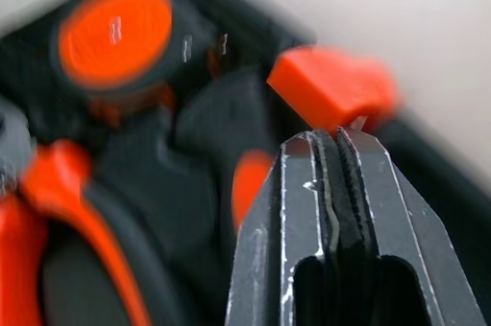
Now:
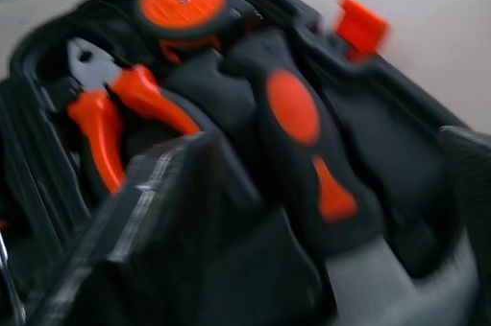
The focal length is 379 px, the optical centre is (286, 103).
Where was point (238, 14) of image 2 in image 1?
[189, 52]
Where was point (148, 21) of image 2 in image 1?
[67, 74]
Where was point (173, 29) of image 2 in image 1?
[101, 83]
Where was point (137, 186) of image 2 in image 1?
on the gripper
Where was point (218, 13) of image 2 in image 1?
[162, 53]
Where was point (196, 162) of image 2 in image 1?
on the gripper
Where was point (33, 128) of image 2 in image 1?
out of view
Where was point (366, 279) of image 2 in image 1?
out of view
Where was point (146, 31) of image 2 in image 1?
[67, 87]
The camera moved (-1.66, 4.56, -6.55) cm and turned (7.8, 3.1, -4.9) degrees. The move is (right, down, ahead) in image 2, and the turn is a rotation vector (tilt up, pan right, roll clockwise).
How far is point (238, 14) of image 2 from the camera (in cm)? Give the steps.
Match in image 1: (189, 52)
Lens distortion: small
With the camera's turn undone = (189, 52) rotated by (-7.8, -3.1, 4.9) degrees = (171, 94)
Disparity in y = 94 − 14 = 80 px
Pixels from centre = 94 − 103 = -9 px
Depth = (focal length × move down − pixels from centre × move ahead) / disparity = (379 × 4.56 − (-9) × (-6.55)) / 80 = (1728.24 − 58.95) / 80 = 1669.29 / 80 = 20.9 cm
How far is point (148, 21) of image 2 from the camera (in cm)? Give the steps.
Match in image 1: (67, 74)
Lens distortion: small
With the camera's turn undone = (67, 74) rotated by (-7.8, -3.1, 4.9) degrees = (41, 105)
Disparity in x = 41 − 148 = -107 px
Pixels from centre = 41 − 286 = -245 px
Depth = (focal length × move right − pixels from centre × move ahead) / disparity = (379 × (-1.66) − (-245) × (-6.55)) / (-107) = (-629.14 − 1604.75) / (-107) = -2233.89 / (-107) = 20.9 cm
